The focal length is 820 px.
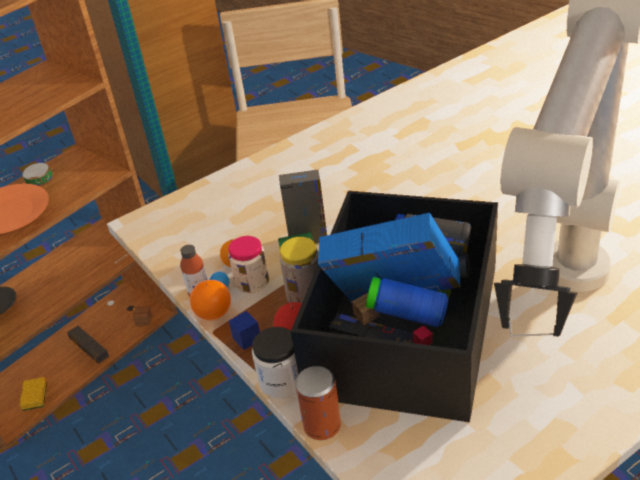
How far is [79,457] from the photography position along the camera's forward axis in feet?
8.233

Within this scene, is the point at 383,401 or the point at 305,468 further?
the point at 305,468

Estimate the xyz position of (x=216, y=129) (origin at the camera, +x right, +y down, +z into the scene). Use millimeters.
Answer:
(-421, -449, 3318)

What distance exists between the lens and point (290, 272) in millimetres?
1586

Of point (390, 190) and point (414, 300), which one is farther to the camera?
point (390, 190)

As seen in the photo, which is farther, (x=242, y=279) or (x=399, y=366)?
(x=242, y=279)

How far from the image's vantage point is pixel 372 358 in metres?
1.352

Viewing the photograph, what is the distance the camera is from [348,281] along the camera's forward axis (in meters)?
1.495

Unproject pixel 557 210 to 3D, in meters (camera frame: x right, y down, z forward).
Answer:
(0.335, -0.042, 1.152)

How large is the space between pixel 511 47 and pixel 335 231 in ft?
3.762

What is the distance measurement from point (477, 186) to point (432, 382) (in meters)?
0.683

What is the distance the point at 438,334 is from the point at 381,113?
83.1 cm

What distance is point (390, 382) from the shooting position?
1379mm

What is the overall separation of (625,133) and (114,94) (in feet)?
7.085

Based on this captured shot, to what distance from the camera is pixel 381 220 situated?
1.670 metres

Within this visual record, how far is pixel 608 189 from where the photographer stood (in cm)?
148.2

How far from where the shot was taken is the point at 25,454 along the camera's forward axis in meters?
2.540
